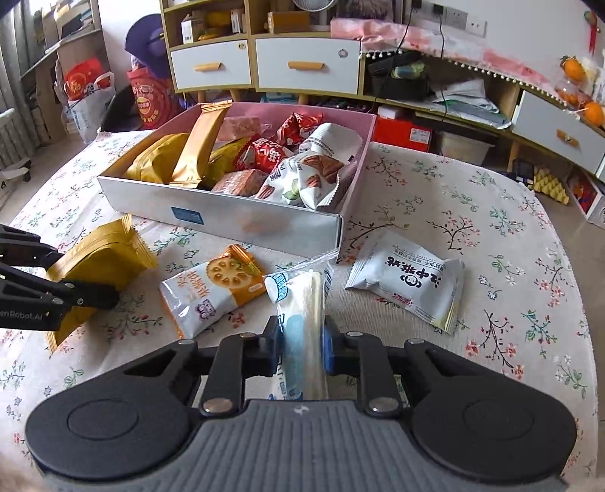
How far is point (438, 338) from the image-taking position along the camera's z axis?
0.540ft

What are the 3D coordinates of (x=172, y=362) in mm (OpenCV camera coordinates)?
(-38, 31, 73)

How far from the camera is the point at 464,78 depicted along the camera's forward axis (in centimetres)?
70.2

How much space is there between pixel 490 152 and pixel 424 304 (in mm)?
1109

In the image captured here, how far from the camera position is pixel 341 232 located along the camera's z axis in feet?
0.59

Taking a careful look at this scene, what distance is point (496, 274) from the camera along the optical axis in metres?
0.20

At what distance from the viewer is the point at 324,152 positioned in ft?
0.76

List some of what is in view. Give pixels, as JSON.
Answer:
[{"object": "pale clear-wrapped packet", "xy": [303, 303]}]

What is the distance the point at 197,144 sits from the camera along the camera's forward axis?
240 millimetres

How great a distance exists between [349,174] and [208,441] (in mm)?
206

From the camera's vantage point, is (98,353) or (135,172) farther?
(135,172)

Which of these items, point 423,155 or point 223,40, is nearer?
point 423,155

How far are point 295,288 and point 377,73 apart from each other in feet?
2.94

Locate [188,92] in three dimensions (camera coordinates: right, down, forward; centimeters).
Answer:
(-50.1, -74.2, 104.1)

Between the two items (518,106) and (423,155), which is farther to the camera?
(518,106)

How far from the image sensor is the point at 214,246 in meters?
0.22

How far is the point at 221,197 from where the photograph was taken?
0.622 feet

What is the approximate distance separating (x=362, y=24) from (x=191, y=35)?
0.65 m
